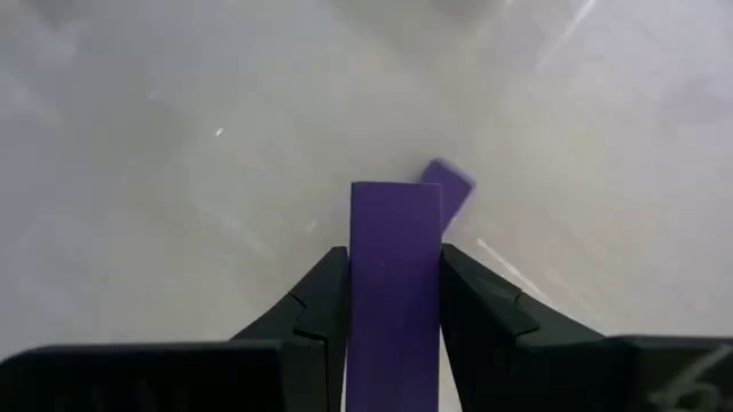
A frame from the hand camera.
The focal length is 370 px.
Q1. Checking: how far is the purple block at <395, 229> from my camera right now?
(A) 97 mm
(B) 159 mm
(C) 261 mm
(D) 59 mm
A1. (A)

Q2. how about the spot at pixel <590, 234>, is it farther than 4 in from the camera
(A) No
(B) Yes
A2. (B)

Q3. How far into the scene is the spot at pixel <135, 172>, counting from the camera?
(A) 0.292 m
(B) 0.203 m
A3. (B)

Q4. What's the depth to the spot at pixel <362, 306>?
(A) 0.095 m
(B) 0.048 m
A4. (A)

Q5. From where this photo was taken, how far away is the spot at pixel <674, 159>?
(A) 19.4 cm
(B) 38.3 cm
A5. (A)

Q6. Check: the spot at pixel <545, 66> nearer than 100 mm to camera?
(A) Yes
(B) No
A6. (B)

